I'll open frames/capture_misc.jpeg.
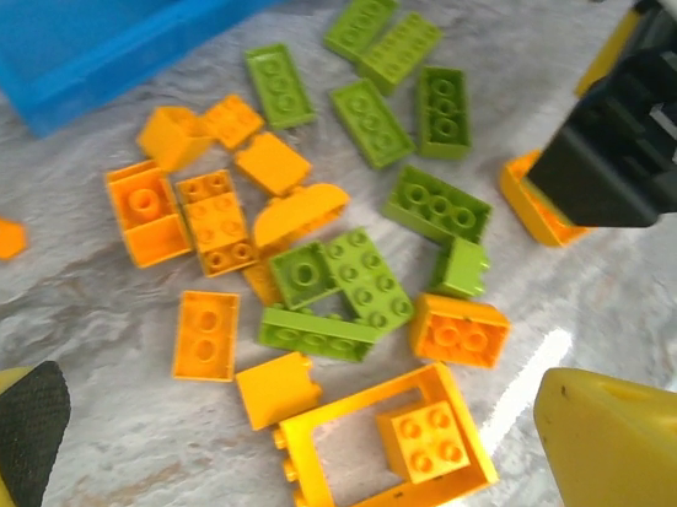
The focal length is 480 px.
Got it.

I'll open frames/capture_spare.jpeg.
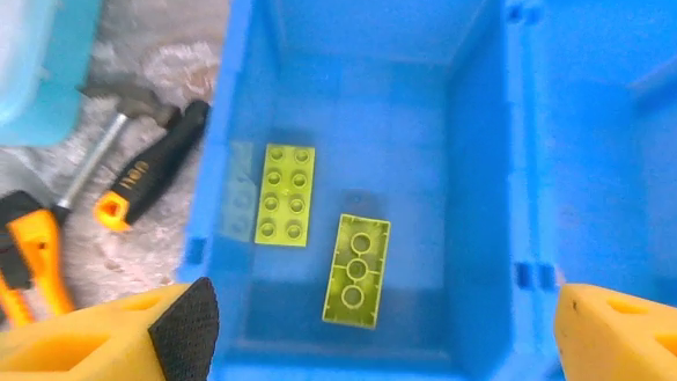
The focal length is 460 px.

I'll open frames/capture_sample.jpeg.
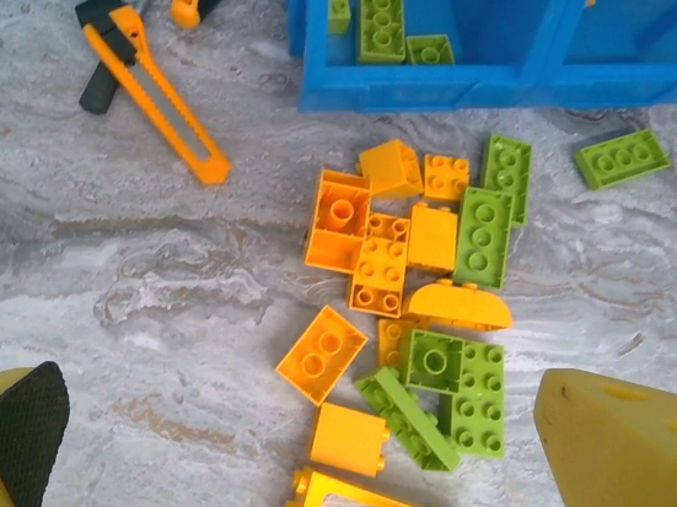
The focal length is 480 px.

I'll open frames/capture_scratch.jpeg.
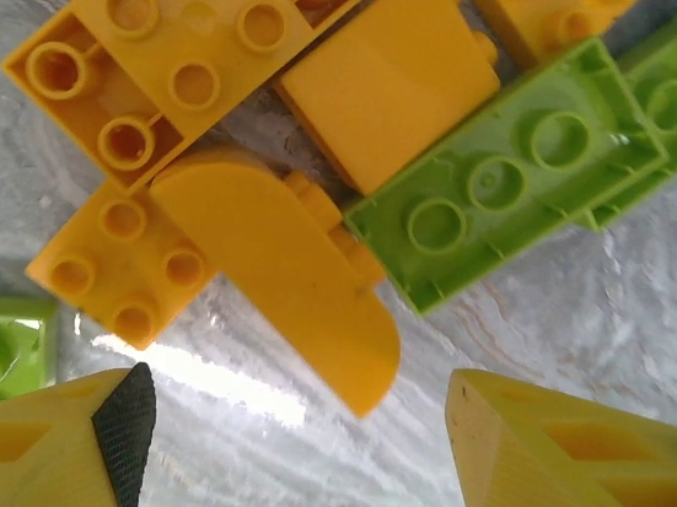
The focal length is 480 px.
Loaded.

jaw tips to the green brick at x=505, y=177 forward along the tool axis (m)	0.03
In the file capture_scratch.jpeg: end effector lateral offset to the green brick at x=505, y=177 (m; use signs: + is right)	0.05
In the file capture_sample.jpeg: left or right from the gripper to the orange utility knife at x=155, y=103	left
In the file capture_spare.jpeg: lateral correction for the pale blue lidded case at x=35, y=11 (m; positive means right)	-0.19
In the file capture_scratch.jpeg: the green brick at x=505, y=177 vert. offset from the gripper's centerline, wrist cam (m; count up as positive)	0.03
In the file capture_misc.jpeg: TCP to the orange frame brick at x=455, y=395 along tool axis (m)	0.12
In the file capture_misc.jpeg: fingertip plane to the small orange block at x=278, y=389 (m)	0.13
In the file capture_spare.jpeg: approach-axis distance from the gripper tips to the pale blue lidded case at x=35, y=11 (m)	0.18
